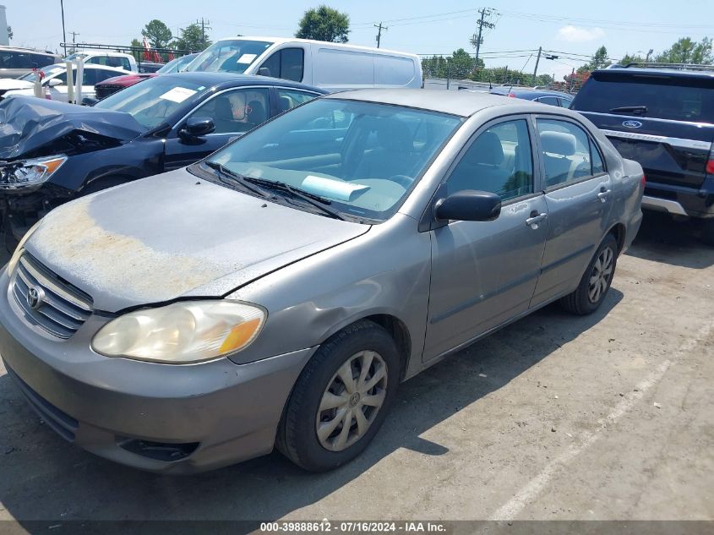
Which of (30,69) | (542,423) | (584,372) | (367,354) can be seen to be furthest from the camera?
(30,69)

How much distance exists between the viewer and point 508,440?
3.17 meters

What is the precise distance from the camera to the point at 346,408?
8.95 ft

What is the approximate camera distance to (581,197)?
4148 mm

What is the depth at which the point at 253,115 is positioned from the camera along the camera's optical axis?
5984 millimetres

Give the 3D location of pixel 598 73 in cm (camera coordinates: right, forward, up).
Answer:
(296, 736, 237)

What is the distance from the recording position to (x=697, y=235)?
7.62 metres

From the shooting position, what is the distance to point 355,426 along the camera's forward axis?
2842 mm

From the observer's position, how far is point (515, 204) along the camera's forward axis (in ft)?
11.7

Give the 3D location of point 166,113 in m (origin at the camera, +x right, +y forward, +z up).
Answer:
(-1.78, 5.62, 1.44)

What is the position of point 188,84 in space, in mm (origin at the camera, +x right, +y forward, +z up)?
(-1659, 5898, 1800)

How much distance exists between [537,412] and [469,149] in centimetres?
155

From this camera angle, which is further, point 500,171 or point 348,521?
point 500,171

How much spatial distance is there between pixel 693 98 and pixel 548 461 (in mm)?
5301

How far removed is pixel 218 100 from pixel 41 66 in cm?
1720

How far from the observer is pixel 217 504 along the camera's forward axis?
2.55 m

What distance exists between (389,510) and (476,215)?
1.41 meters

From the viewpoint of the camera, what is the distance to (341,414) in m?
2.71

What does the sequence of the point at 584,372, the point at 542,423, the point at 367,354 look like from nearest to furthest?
1. the point at 367,354
2. the point at 542,423
3. the point at 584,372

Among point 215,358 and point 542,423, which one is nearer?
point 215,358

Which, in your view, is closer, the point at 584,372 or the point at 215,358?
the point at 215,358

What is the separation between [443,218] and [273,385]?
47.9 inches

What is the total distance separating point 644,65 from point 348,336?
7.41 metres
